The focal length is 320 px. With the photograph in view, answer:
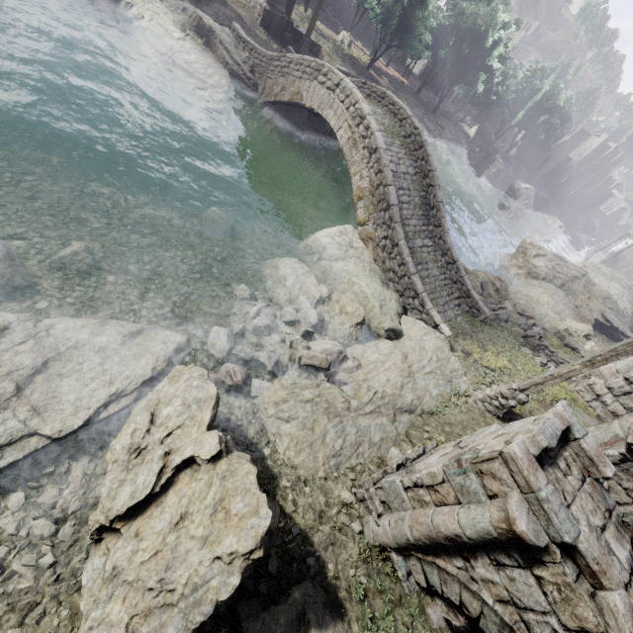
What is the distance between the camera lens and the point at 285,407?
23.6 feet

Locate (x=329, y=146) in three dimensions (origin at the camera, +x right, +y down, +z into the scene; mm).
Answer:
(801, -10174, 18984)

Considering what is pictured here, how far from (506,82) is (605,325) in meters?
47.2

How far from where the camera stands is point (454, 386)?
10.3 metres

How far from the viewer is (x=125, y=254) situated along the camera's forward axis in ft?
29.4

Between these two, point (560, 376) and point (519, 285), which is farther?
point (519, 285)

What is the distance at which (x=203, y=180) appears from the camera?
13.0 meters

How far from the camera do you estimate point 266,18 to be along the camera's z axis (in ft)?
69.3

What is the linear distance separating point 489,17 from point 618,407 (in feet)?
138

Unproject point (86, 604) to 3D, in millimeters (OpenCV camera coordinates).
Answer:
(-2483, 3114, 3418)

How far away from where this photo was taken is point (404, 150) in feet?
48.1

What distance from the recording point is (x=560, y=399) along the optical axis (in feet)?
37.2

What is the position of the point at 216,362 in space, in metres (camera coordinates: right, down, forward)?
(-2.47, 1.13, 7.79)

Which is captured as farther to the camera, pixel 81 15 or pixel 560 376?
pixel 81 15

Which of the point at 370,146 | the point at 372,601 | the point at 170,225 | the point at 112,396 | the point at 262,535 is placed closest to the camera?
the point at 262,535

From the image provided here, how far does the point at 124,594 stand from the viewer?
3.37 meters

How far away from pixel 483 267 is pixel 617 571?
2420 centimetres

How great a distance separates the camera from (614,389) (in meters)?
11.6

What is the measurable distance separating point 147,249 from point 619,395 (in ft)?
55.6

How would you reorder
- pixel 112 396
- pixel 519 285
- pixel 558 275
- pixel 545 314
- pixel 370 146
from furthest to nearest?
pixel 558 275, pixel 519 285, pixel 545 314, pixel 370 146, pixel 112 396

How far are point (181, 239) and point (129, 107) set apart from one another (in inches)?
301

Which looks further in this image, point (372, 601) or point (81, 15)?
point (81, 15)

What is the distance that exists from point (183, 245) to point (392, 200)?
7.79m
